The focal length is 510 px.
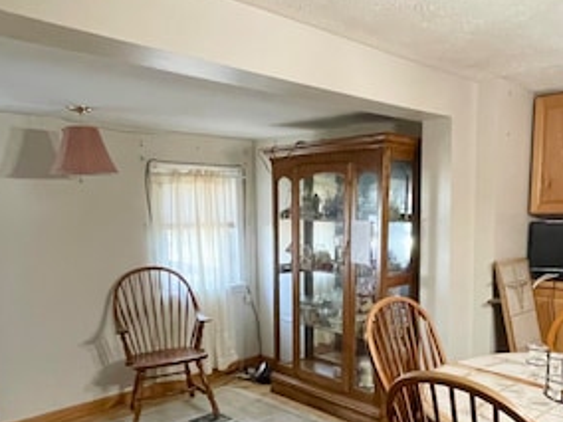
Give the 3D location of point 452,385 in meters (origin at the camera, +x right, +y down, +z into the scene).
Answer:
(0.41, 0.42, 1.13)

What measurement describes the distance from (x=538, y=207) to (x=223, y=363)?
2869 mm

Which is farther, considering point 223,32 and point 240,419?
point 240,419

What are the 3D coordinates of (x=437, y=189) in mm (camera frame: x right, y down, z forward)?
(955, -111, 3060)

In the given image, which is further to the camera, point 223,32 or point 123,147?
point 123,147

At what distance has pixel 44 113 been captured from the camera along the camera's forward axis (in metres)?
3.65

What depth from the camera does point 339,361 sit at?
365 cm

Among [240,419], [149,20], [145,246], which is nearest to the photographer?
[149,20]

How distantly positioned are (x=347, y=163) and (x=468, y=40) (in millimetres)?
1184

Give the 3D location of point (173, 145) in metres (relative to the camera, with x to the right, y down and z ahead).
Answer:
(-0.83, -0.47, 4.29)

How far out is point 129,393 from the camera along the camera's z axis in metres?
3.88

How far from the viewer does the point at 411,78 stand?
2.73 metres

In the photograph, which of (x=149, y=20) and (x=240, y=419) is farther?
(x=240, y=419)

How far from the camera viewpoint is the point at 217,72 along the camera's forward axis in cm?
205

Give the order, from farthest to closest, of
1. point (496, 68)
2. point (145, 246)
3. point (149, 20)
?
point (145, 246)
point (496, 68)
point (149, 20)

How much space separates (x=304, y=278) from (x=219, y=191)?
112 centimetres

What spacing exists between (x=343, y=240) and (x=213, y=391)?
5.27 feet

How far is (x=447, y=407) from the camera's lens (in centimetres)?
157

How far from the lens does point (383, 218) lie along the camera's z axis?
3210 millimetres

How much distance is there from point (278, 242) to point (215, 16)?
2327mm

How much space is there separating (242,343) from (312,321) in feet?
3.47

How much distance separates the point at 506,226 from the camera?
333 centimetres

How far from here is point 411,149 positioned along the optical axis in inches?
130
